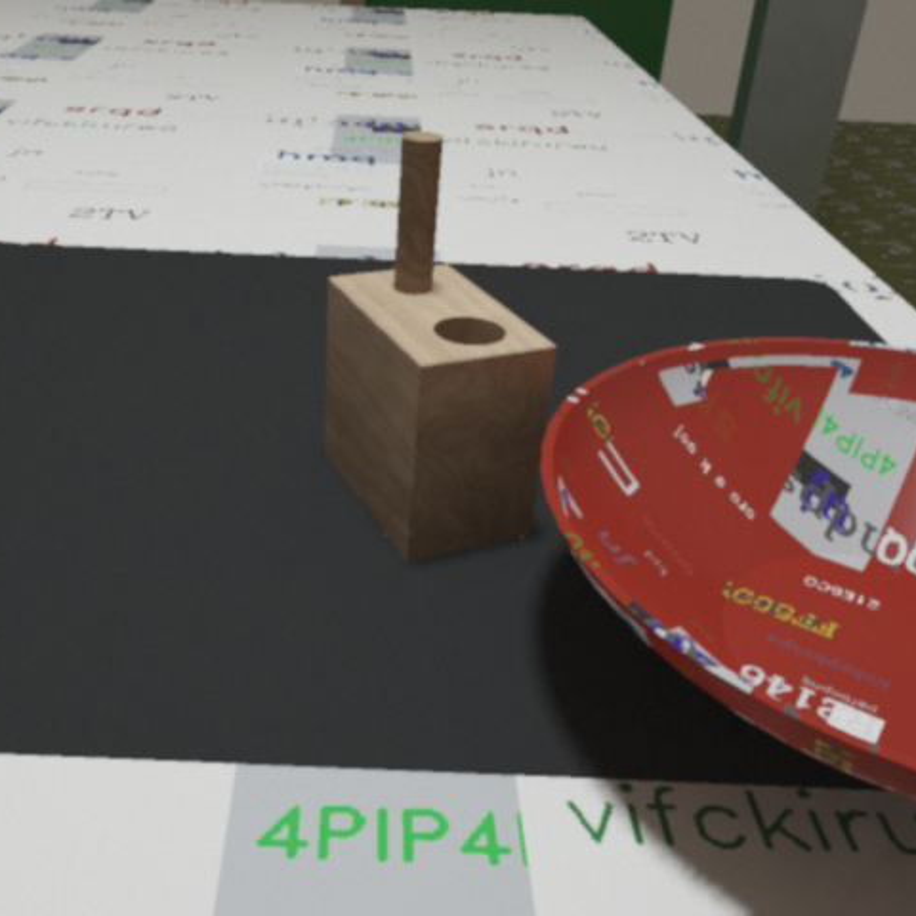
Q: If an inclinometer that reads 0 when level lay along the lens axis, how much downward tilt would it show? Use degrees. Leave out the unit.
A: 30
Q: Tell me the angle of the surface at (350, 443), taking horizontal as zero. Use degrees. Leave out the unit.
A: 90
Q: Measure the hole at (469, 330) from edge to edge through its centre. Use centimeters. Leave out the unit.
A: 2
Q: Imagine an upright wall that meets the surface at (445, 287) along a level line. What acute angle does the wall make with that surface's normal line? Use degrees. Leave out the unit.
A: 0
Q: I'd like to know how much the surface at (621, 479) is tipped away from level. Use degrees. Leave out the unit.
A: 42
